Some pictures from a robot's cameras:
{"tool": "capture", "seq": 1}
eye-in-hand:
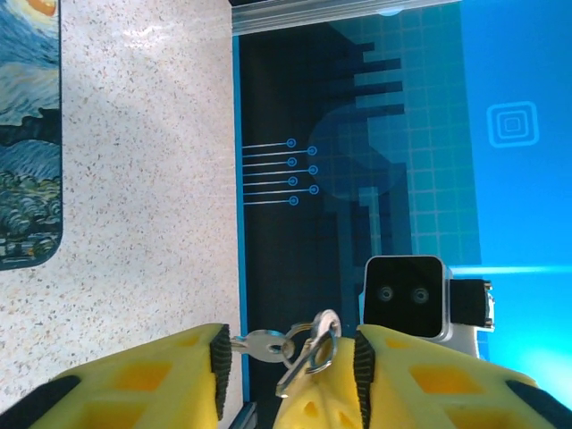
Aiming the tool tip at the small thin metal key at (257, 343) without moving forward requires 0.010 m to the left and 0.007 m down.
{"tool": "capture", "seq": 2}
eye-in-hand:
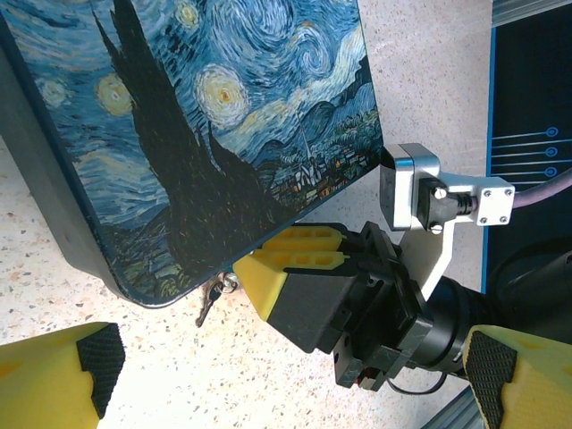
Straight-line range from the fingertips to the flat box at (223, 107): 0.088 m.
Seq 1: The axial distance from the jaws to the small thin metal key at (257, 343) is 0.006 m.
